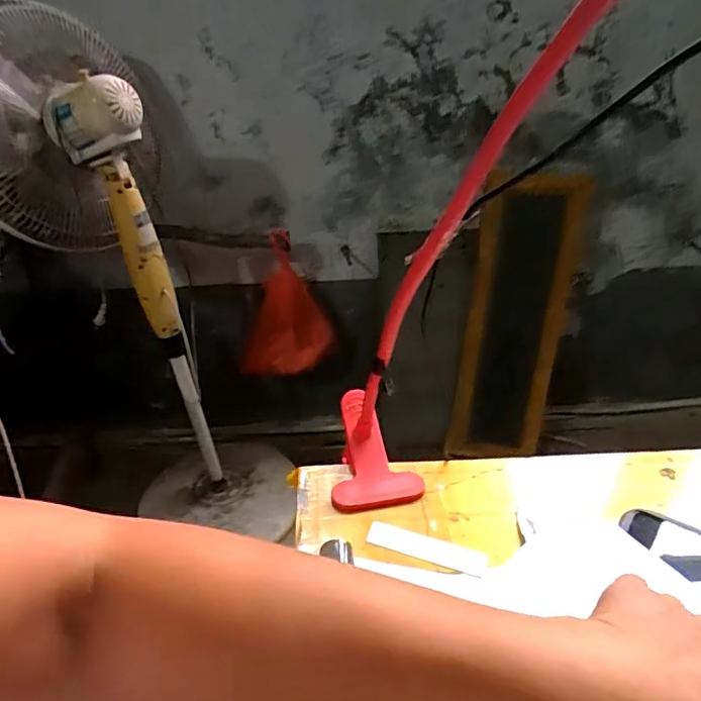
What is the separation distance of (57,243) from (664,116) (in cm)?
126.6

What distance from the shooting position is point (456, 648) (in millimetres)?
211

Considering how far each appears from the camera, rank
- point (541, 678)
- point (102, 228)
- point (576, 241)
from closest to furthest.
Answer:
1. point (541, 678)
2. point (102, 228)
3. point (576, 241)

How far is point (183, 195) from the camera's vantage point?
1.239m

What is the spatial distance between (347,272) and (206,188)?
14.87 inches

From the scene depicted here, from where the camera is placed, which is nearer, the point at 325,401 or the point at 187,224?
the point at 187,224

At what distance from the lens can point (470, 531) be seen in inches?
16.47

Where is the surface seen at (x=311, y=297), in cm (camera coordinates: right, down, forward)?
(-9.8, -13.4, 141.9)

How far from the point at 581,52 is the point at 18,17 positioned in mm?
1017

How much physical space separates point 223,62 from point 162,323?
0.555 metres

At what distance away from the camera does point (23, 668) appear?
201 millimetres

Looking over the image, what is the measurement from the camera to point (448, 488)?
17.95 inches

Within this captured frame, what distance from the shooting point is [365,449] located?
474 millimetres

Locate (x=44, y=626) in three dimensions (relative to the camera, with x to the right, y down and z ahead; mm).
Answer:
(-111, 101, 205)

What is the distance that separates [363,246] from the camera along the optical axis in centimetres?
135.0

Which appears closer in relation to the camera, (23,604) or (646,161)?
(23,604)

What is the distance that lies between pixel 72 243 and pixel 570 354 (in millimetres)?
1220

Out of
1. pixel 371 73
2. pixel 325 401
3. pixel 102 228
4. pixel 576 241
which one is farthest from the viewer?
pixel 325 401

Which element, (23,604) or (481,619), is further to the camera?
(481,619)

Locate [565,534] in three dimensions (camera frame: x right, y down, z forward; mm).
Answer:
(153, 132, 402)

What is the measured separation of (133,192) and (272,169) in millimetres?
370

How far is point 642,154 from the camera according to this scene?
1.267m

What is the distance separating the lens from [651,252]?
4.576 ft
